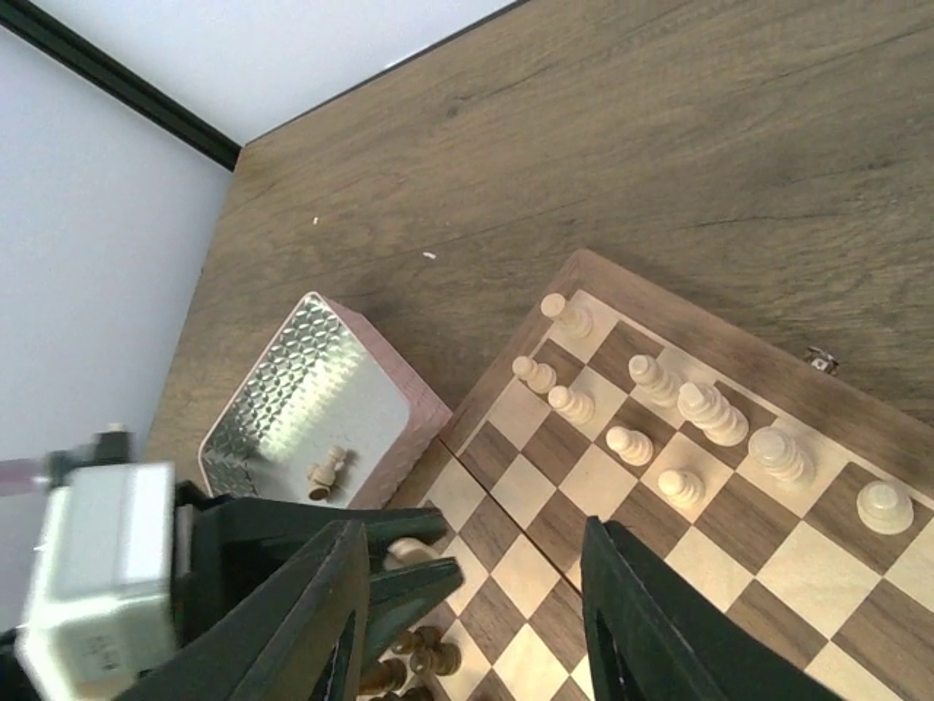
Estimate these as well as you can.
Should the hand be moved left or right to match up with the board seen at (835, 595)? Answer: Right
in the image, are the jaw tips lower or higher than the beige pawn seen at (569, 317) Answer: Lower
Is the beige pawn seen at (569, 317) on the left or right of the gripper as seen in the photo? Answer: Right
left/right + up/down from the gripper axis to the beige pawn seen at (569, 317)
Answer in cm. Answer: 5 centimeters to the right and 4 centimeters down
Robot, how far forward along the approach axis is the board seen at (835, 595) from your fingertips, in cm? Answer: Roughly 8 centimeters
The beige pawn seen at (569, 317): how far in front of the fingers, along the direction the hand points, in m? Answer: Roughly 0.21 meters
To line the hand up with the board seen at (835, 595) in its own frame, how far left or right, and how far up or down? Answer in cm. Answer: 14 centimeters to the right and 10 centimeters down
